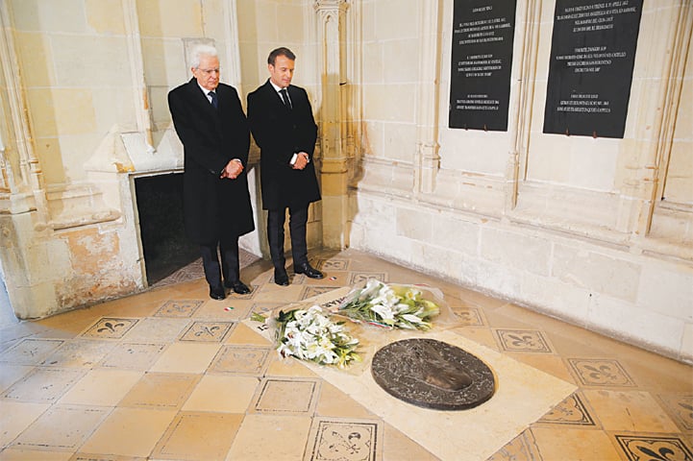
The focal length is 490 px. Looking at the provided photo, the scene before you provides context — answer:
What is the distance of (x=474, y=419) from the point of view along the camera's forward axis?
2271mm

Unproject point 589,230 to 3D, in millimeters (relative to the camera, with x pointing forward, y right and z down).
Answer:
(3057, 1506, -3)

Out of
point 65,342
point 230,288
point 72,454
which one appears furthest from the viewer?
point 230,288

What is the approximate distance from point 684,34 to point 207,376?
3.12 m

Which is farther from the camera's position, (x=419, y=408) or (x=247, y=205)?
(x=247, y=205)

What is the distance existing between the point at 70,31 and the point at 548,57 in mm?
3133

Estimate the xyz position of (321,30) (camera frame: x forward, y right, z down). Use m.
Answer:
(4.29, -0.22, -1.74)

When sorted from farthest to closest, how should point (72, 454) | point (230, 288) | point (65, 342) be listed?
1. point (230, 288)
2. point (65, 342)
3. point (72, 454)

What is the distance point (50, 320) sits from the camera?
340cm

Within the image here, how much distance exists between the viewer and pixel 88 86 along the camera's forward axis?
11.2 ft

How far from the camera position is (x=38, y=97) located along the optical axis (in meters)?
3.26

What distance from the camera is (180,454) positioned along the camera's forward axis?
2.10 metres

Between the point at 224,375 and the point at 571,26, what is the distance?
9.49 feet

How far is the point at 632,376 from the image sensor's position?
103 inches

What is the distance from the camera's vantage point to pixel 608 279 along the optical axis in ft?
9.88

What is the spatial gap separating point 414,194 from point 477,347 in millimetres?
1570

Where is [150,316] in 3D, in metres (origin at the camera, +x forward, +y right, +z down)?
(3.41, -1.36, 0.59)

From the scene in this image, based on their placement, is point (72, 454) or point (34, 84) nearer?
point (72, 454)

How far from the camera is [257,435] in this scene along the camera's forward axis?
7.23 ft

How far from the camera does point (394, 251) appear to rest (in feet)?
14.5

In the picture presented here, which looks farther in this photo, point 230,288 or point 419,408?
point 230,288

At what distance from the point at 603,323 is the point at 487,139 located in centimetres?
148

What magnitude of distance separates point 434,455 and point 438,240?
7.08 feet
